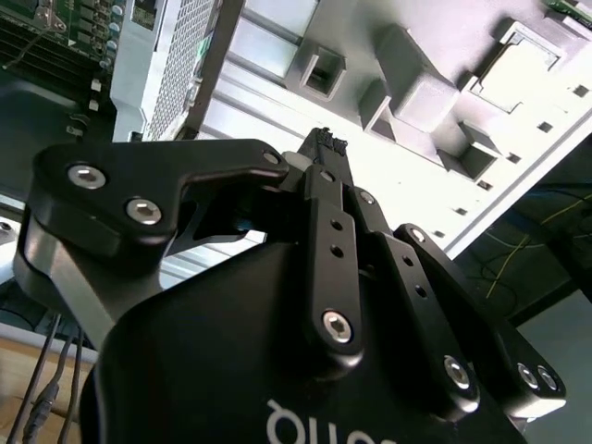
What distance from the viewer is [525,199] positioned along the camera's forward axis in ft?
4.42

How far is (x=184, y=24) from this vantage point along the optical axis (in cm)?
20.6

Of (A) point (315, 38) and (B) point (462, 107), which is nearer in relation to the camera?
(A) point (315, 38)

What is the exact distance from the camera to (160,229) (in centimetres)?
7.3

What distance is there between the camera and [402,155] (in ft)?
1.27

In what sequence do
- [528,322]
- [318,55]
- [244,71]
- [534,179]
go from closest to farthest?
[318,55] < [244,71] < [534,179] < [528,322]

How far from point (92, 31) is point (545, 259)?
5.826ft

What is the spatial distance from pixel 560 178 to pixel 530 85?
4.056 feet

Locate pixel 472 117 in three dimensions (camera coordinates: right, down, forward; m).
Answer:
(0.172, -0.100, 0.351)

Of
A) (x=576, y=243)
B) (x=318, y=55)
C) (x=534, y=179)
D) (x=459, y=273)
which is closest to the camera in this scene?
(x=459, y=273)

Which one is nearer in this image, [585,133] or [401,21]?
[401,21]

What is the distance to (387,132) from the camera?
1.114 ft

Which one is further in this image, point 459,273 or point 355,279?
point 459,273

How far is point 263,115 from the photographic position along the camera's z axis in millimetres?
366

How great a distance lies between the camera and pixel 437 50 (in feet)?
1.03

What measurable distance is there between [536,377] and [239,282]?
0.08 m

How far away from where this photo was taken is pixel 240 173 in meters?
0.10

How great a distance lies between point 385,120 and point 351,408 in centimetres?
32.9

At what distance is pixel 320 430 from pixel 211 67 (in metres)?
0.32

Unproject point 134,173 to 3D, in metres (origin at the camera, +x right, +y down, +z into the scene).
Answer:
(-0.036, -0.011, 0.082)

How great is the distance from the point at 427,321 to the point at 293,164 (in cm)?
7.6

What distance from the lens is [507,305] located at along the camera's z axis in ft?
5.73

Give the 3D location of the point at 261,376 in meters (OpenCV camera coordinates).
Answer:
(-0.006, 0.027, 0.063)
